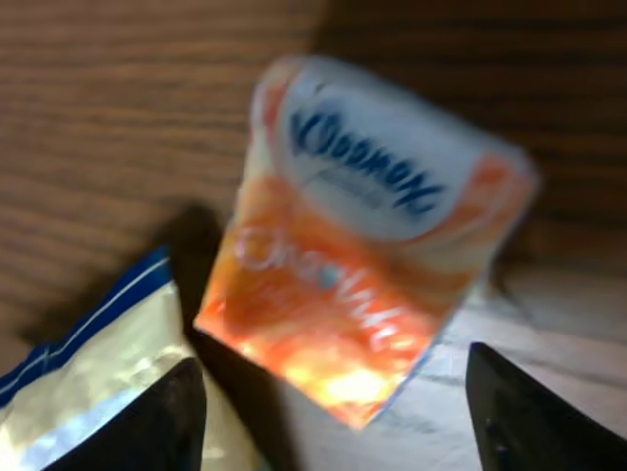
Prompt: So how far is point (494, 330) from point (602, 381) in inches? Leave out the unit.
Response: 1.0

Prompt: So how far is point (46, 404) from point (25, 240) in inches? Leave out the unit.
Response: 2.4

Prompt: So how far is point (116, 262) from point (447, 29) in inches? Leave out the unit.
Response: 4.8

